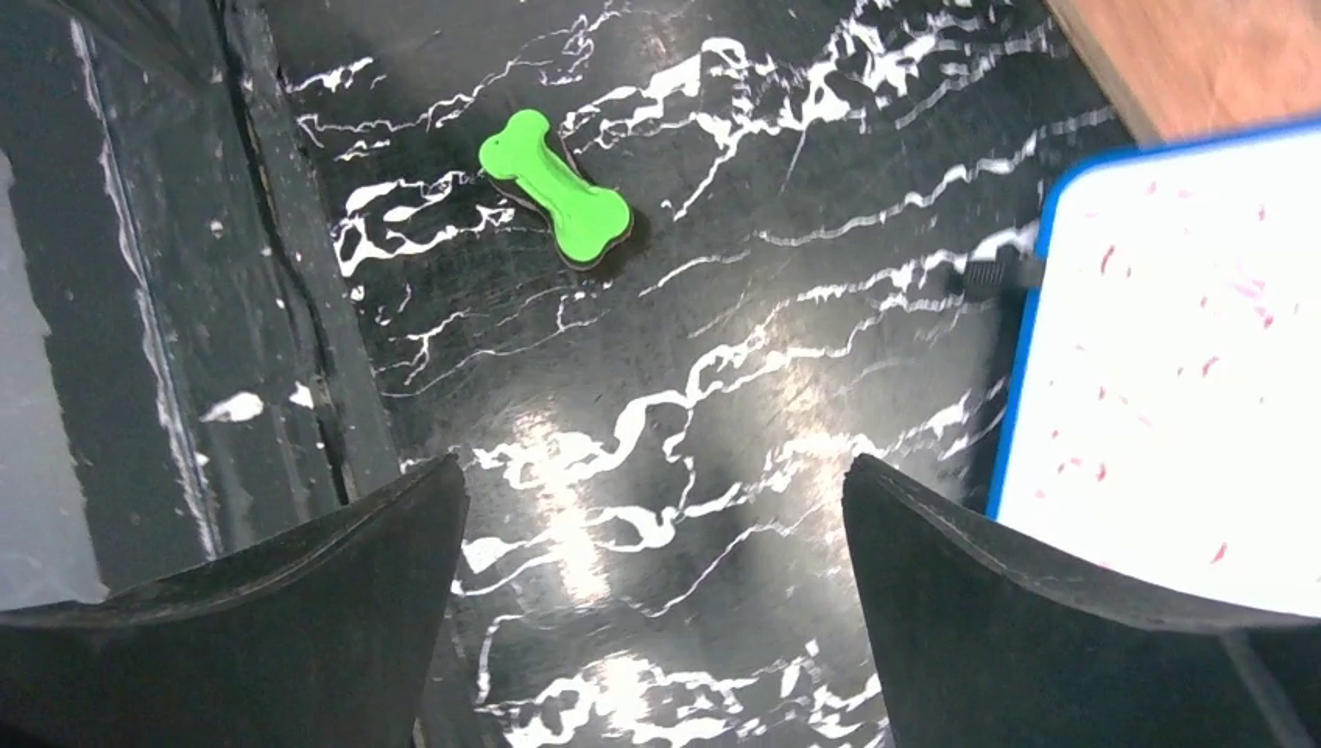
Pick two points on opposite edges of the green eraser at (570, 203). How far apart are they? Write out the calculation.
Real size ≈ 7.3 cm
Endpoints: (501, 131), (611, 246)
Apparent size = √((611 − 501)² + (246 − 131)²) = 159 px
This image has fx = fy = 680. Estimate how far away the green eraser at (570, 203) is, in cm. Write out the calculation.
Depth = focal length × real size / apparent size = 680 × 7.3 / 159 = 31.2 cm
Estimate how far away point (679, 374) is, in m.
0.304
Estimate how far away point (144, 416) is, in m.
0.317
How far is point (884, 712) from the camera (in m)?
0.284
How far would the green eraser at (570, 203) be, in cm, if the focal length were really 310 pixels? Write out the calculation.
Depth = focal length × real size / apparent size = 310 × 7.3 / 159 = 14.2 cm
